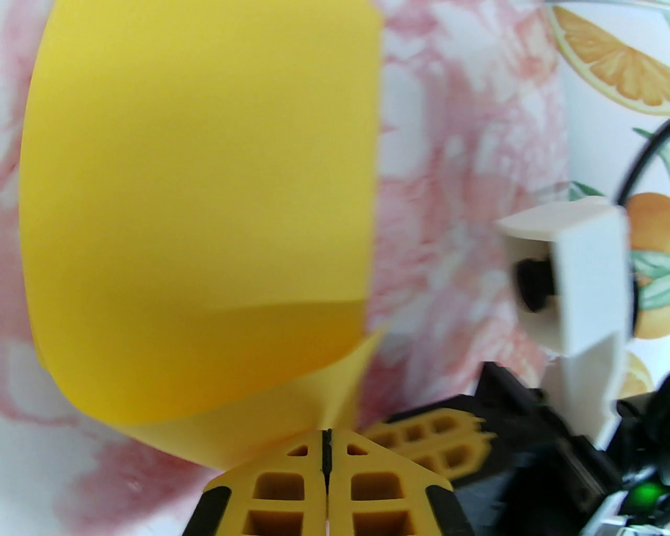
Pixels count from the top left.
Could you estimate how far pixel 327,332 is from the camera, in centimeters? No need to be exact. Around 11 centimeters
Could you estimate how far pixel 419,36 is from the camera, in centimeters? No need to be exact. Around 12 centimeters
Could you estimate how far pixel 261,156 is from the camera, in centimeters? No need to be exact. Around 8 centimeters
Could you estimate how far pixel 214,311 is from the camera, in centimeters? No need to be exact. Around 8 centimeters
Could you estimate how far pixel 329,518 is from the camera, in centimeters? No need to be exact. Around 5 centimeters
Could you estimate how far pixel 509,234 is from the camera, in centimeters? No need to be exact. Around 10 centimeters
